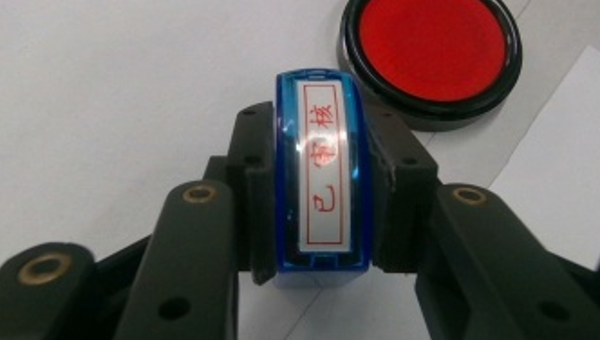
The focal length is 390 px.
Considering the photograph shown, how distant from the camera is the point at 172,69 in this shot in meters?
0.152

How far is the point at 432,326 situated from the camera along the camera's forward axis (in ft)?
0.266

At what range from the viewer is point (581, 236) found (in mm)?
140

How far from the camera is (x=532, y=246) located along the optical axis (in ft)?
0.218

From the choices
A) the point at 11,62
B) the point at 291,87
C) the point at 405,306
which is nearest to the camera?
the point at 291,87

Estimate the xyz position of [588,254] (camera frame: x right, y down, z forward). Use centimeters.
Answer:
(10.0, 2.9, 13.8)

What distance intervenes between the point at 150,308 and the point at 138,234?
8.5 centimetres

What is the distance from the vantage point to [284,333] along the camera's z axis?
12.3cm

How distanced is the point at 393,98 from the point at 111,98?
0.343 feet

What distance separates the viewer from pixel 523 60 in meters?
0.163

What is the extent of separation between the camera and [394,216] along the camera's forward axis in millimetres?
89

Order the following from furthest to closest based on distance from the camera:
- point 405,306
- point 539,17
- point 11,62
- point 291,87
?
1. point 539,17
2. point 11,62
3. point 405,306
4. point 291,87

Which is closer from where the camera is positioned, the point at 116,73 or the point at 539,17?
the point at 116,73

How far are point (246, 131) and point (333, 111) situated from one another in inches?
0.91

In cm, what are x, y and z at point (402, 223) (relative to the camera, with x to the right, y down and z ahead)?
(2.3, 1.2, 9.0)

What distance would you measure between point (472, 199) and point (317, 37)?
4.05 inches

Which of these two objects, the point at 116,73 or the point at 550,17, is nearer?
the point at 116,73

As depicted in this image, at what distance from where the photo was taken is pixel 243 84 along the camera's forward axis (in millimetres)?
152

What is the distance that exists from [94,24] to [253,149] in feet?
0.363

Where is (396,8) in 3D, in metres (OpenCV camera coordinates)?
(0.037, -0.062, 0.153)

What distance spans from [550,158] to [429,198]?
0.090 meters

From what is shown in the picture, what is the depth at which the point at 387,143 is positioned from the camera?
0.315ft

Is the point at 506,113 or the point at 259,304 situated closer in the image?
the point at 259,304
